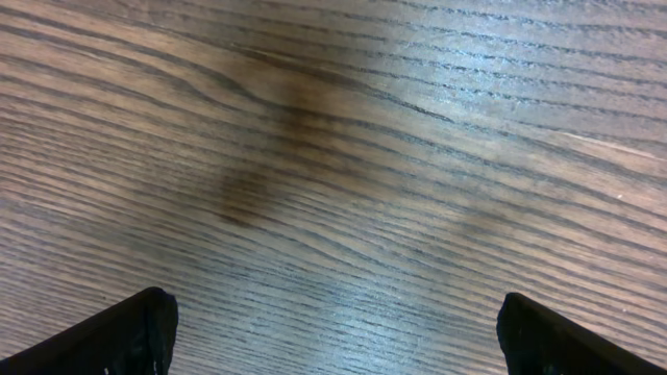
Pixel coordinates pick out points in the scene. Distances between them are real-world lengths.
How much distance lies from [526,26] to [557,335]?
0.09 metres

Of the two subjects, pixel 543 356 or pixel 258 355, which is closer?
pixel 543 356

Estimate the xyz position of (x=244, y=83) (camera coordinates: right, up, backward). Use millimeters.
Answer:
(-30, 34, -111)

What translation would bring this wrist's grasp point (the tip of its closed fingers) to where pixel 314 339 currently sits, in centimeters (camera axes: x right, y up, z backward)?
(-0.7, -2.5, -3.7)

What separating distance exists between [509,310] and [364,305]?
5.3cm

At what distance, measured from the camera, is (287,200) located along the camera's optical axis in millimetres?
119

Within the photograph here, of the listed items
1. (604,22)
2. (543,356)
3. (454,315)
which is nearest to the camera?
(543,356)

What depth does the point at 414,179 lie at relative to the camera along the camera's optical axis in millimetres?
115

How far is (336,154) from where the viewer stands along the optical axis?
0.11 meters

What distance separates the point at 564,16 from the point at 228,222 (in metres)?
0.13

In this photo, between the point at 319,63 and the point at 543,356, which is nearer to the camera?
the point at 543,356

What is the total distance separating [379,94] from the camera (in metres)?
0.11

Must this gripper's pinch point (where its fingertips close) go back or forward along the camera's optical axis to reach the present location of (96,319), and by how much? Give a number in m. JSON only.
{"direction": "back", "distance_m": 0.023}

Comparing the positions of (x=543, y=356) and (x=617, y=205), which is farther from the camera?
(x=617, y=205)

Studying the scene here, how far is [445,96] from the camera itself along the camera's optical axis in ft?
0.35

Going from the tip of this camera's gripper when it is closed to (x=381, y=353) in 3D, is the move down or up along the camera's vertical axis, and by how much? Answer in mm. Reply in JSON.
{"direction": "down", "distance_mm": 31}

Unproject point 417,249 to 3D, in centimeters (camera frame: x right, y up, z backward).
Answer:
(2.9, -2.2, -12.1)

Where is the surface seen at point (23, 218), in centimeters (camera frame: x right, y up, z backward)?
(-11.8, -1.1, -12.7)

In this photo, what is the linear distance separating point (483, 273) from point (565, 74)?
7.1 cm

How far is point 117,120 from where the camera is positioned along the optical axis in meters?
0.12

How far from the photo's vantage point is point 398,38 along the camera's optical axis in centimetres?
10.5

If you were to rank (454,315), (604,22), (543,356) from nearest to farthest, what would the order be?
(543,356)
(604,22)
(454,315)

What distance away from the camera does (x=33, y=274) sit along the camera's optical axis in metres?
0.13

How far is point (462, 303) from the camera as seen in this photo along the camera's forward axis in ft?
0.41

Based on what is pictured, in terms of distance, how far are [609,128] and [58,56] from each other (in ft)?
0.60

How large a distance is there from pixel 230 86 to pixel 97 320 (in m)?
0.07

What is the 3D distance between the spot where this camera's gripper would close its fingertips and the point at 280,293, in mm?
39
